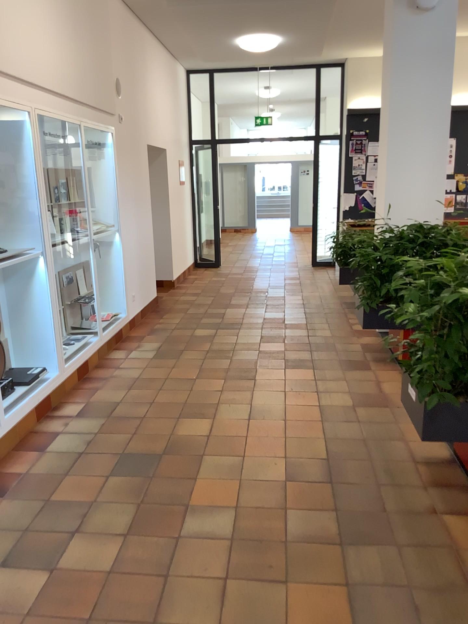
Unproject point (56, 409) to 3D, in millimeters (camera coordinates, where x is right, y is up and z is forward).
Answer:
(-1304, -769, 3789)

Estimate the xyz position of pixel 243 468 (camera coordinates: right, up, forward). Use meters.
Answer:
(0.06, -0.95, 2.99)

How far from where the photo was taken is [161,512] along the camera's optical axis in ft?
8.56

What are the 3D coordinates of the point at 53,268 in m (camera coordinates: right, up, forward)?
(-1.37, 0.28, 3.92)

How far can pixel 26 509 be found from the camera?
8.68 ft

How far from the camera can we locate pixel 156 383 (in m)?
4.30

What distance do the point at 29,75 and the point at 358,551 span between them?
347 cm

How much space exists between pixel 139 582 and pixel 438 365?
1666mm

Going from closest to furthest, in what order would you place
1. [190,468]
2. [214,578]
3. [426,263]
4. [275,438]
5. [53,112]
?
[214,578] → [426,263] → [190,468] → [275,438] → [53,112]

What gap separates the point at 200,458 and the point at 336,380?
5.10ft

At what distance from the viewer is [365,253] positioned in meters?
4.66

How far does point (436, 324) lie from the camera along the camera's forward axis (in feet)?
8.39

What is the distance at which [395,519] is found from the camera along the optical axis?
2516 mm

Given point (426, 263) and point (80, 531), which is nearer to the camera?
point (80, 531)

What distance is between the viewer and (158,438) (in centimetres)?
336

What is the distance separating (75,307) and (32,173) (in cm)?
119

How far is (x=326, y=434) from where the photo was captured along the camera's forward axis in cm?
337

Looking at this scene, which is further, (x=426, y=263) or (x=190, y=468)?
(x=190, y=468)

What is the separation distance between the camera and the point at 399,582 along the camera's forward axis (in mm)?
2111

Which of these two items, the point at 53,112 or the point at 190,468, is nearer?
the point at 190,468

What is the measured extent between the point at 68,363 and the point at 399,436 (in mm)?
2607

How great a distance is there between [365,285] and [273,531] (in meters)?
2.73

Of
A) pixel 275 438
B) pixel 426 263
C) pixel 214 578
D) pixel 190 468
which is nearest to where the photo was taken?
pixel 214 578
